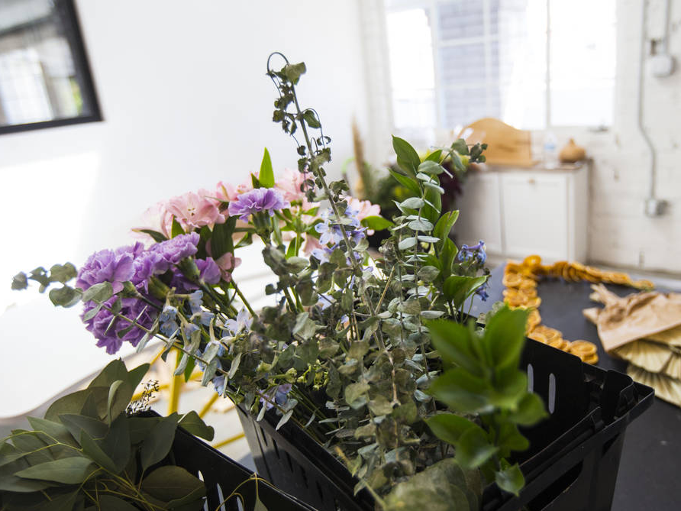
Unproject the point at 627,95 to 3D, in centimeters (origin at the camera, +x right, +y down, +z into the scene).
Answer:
(179, -100, 338)

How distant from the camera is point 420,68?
14.5 ft

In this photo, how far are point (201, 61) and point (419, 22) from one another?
1.72m

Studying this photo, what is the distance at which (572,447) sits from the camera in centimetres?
42

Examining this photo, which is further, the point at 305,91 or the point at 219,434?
the point at 305,91

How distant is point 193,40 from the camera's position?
3679mm

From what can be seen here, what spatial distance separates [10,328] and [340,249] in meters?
1.62

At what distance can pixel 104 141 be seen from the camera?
3.36 m

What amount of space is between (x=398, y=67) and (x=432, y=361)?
4372 millimetres

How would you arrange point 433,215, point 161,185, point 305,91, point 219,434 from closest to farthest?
point 433,215 → point 219,434 → point 161,185 → point 305,91

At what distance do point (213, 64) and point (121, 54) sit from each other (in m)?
0.64

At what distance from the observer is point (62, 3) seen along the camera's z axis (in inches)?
122

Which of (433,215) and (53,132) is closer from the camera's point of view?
(433,215)

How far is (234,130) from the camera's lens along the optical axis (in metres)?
3.97

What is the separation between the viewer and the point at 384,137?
485 centimetres

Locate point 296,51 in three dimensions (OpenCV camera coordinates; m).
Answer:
(-0.34, -1.57, 4.28)

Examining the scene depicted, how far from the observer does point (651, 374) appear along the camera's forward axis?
1.10 metres

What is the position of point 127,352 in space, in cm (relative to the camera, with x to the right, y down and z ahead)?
(-60, 28, 159)

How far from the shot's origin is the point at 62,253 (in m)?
3.28

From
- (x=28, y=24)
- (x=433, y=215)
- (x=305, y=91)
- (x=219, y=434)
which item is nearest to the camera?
(x=433, y=215)

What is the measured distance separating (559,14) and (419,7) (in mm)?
1163

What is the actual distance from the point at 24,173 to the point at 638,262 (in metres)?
3.80

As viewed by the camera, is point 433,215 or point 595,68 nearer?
point 433,215
